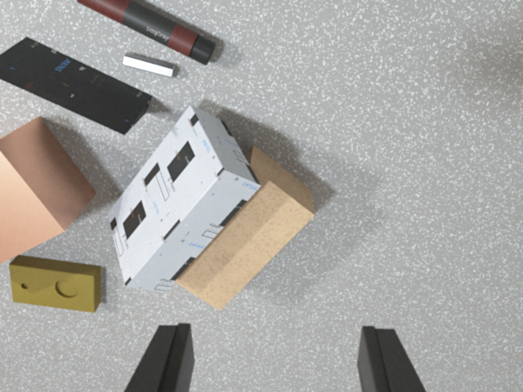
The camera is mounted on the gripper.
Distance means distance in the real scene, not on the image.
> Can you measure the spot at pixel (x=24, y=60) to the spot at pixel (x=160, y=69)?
9 cm
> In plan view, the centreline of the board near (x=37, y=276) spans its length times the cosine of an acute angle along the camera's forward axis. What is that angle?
86 deg
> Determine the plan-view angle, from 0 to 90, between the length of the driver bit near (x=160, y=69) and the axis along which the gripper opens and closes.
15 deg
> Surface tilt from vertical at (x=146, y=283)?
58 deg
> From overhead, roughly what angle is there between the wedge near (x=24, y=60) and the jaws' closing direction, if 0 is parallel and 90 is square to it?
26 deg
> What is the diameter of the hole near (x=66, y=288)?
2 cm
